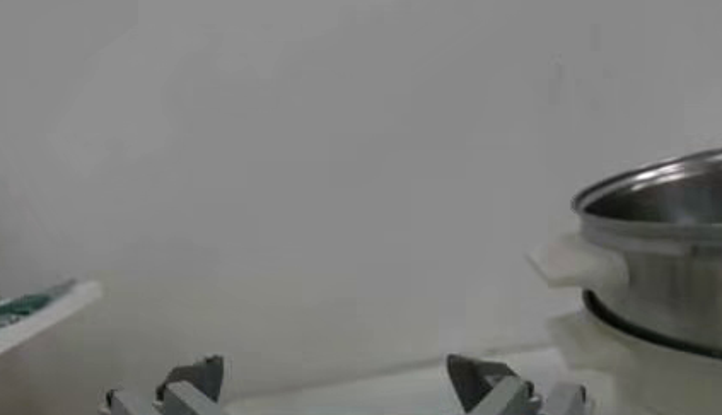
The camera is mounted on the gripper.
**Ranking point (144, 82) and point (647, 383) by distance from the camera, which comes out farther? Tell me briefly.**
Point (144, 82) is further.

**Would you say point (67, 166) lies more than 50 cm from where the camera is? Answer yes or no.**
yes

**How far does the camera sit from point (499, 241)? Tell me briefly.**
It's roughly 70.0 cm from the lens.

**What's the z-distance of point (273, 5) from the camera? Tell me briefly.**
Its depth is about 67.9 cm.

